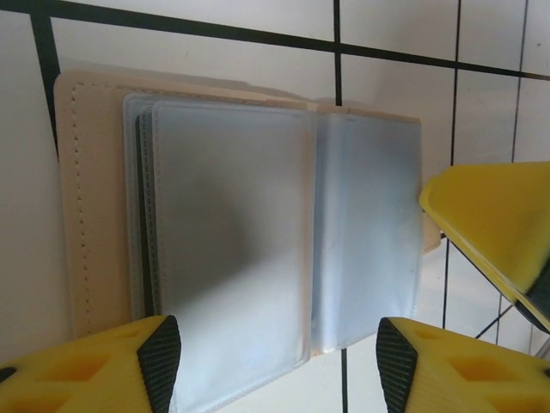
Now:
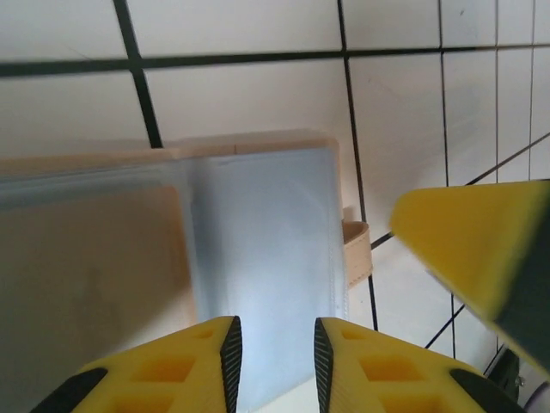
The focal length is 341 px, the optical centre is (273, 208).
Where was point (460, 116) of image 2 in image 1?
[525, 135]
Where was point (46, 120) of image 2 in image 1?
[283, 77]
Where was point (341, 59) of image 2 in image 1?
[453, 69]
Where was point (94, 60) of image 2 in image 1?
[314, 38]
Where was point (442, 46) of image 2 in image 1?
[520, 70]
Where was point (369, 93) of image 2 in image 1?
[467, 101]
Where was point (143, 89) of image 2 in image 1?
[337, 66]
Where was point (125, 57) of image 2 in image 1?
[331, 39]
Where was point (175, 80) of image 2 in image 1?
[355, 63]
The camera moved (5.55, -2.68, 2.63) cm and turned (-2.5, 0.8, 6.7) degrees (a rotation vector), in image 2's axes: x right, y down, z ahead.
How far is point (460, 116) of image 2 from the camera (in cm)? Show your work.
Same point in image 1: (525, 135)
Lens distortion: small
With the camera's turn undone = (525, 135) rotated by (2.5, -0.8, -6.7) degrees = (510, 91)
Parallax in x = 510 − 460 = 50 px
Pixels from centre = 510 − 273 = 237 px
Depth = (focal length × move right − pixels from centre × move ahead) ÷ parallax = (341 × 5.55 − 237 × 2.63) ÷ 50 = (1892.55 − 623.31) ÷ 50 = 1269.24 ÷ 50 = 25.4 cm
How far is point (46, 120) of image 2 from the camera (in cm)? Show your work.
Same point in image 1: (283, 77)
Lens distortion: small
With the camera's turn undone = (283, 77) rotated by (2.5, -0.8, -6.7) degrees = (262, 60)
Parallax in x = 262 − 46 = 216 px
Pixels from centre = 262 − 273 = -11 px
Depth = (focal length × move right − pixels from centre × move ahead) ÷ parallax = (341 × 5.55 − (-11) × 2.63) ÷ 216 = (1892.55 − (-28.93)) ÷ 216 = 1921.48 ÷ 216 = 8.9 cm
